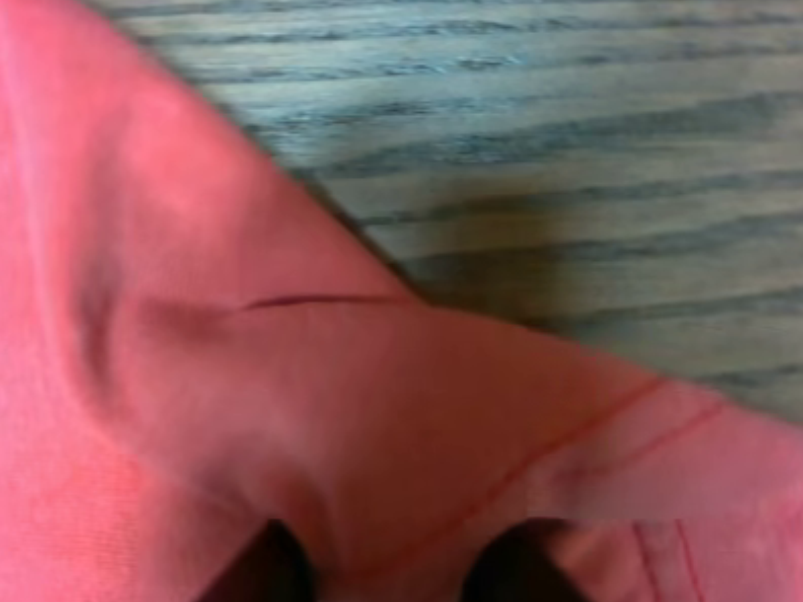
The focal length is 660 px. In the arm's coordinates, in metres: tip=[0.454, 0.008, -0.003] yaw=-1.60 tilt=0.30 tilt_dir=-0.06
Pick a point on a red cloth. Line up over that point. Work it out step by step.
Red cloth: pixel (98, 363)
Going straight down, the gripper lands at: (390, 538)
Offset right in the image ≈ -0.042 m
Offset up in the image ≈ 0.025 m
Image right, in the arm's axes = (cos(yaw), sin(yaw)) = (cos(-1.60), sin(-1.60)) = (-0.029, -1.000)
Image up, in the arm's axes = (-sin(yaw), cos(yaw)) = (1.000, -0.029)
Move = offset right × image right + offset up × image up = -0.042 × (-0.029, -1.000) + 0.025 × (1.000, -0.029) = (0.026, 0.041) m
New position = tip + move = (0.454, 0.008) + (0.026, 0.041) = (0.480, 0.049) m
Length of the move = √(0.026² + 0.041²) = 0.049 m
Lined up before the move (within 0.02 m)? 0.049 ≥ 0.02, so no
